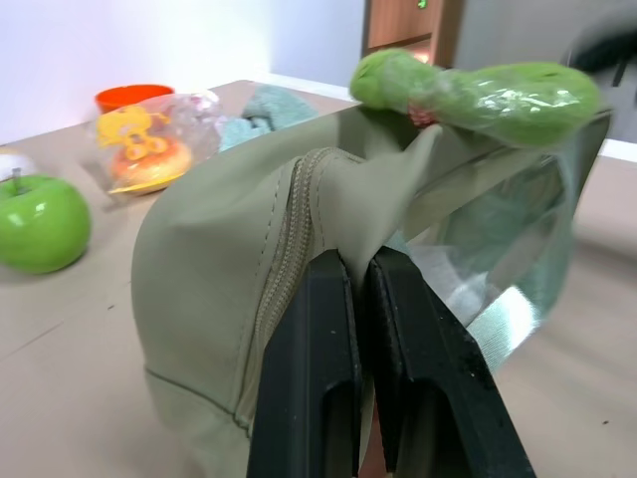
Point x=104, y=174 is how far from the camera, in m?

around 0.460 m

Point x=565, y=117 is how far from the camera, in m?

around 0.114 m

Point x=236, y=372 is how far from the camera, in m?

around 0.118 m

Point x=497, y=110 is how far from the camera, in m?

around 0.112 m

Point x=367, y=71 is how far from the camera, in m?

around 0.143 m

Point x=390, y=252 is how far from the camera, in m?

around 0.084 m

